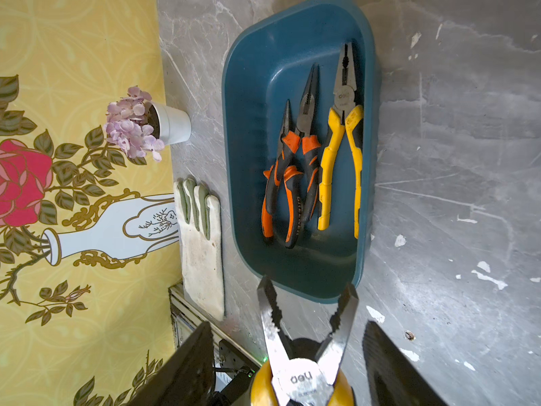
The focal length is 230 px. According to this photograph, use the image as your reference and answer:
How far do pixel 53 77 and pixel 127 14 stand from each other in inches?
6.42

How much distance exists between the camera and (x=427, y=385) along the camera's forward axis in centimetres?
6.1

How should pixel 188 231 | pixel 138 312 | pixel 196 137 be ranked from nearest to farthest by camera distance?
pixel 196 137, pixel 188 231, pixel 138 312

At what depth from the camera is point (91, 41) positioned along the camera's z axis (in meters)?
0.404

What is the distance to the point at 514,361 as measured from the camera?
18.1 centimetres

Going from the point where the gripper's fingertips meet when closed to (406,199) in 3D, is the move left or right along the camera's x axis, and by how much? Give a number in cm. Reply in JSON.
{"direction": "right", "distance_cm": 12.5}

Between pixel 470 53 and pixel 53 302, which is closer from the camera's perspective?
pixel 470 53

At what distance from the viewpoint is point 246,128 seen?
278mm

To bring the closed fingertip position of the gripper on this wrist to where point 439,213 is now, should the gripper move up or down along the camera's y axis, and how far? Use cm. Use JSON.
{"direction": "up", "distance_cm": 4.2}

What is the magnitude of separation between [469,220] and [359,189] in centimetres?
9.4

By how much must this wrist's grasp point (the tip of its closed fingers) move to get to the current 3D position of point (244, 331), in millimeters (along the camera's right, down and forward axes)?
(-52, 171, 330)

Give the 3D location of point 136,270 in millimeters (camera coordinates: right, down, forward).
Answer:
(-303, 144, 538)

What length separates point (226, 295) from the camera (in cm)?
44.2

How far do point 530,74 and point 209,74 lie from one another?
1.199 feet

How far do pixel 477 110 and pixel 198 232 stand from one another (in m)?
0.427

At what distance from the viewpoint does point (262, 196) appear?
308 mm

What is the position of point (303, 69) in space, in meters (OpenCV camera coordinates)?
(0.038, -0.139, 0.255)

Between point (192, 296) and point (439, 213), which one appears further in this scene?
point (192, 296)

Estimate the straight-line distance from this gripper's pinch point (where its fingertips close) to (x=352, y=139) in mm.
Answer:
180

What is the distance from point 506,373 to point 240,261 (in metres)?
0.333

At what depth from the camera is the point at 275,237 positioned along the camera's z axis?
1.022 ft

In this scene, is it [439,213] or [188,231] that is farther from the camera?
[188,231]

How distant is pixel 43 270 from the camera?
41.9cm

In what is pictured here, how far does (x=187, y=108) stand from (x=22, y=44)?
0.228 m

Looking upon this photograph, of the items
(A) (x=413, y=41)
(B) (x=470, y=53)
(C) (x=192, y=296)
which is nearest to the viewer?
(B) (x=470, y=53)

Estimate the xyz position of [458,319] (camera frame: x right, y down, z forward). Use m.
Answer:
(0.175, 0.101, 0.202)

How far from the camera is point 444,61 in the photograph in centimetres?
17.7
